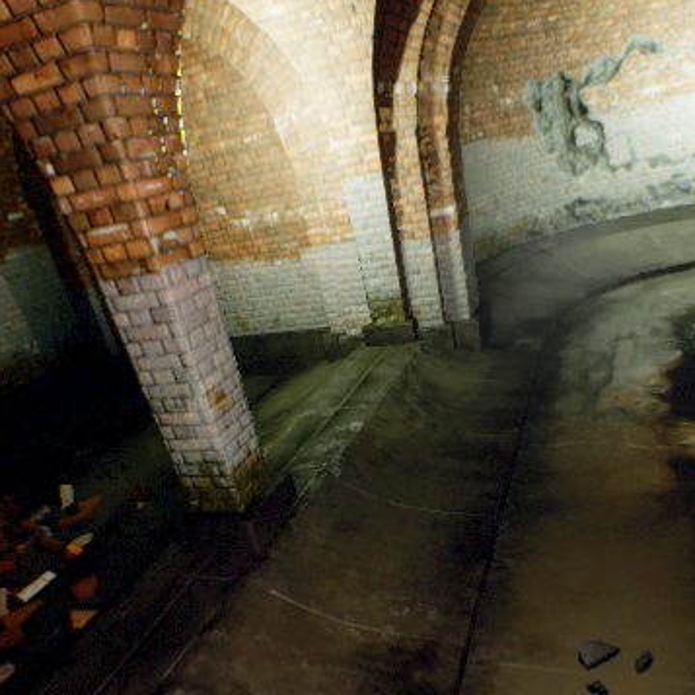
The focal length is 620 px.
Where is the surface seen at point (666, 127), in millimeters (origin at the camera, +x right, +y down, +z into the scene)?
(5138, -3412, 10455)

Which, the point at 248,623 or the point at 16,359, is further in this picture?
the point at 16,359

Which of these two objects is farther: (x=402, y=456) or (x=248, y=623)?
(x=402, y=456)

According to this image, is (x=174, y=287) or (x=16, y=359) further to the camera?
(x=16, y=359)

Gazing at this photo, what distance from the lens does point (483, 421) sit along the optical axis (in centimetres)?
579

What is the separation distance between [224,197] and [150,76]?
497cm

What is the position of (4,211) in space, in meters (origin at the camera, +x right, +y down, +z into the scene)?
(-4.37, -1.65, 8.56)

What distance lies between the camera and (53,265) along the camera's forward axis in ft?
30.1

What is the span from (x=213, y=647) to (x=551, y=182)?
934 cm

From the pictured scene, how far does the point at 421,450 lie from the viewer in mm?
5316

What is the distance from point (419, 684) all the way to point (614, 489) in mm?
2343

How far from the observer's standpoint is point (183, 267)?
12.1 feet

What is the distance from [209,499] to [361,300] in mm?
4128

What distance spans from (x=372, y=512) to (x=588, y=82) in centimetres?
853

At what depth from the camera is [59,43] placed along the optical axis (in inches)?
122

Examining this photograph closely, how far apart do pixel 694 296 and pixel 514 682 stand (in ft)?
22.8

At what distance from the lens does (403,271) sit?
24.7ft

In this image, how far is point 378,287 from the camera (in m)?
7.46

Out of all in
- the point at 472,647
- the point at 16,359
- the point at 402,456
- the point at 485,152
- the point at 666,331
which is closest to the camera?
the point at 472,647

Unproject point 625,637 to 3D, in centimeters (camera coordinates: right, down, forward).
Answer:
(154, 160, 316)

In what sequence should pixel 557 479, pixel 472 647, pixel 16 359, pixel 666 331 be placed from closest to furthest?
1. pixel 472 647
2. pixel 557 479
3. pixel 666 331
4. pixel 16 359

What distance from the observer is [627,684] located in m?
2.88

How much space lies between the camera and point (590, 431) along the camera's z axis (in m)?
5.47
